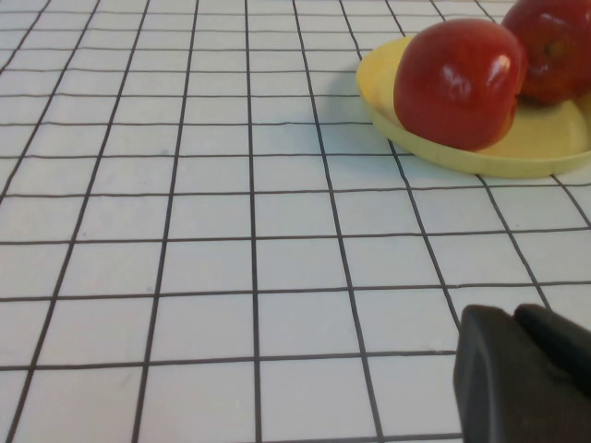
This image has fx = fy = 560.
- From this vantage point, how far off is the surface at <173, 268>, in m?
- 0.287 meters
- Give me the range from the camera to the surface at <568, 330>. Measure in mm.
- 94 millimeters
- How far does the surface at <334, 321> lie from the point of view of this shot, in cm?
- 26.3 centimeters
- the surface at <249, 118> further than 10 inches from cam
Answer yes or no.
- Yes
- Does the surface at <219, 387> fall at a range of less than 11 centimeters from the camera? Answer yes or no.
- No
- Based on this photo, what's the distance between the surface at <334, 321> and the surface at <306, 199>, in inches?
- 3.6 inches
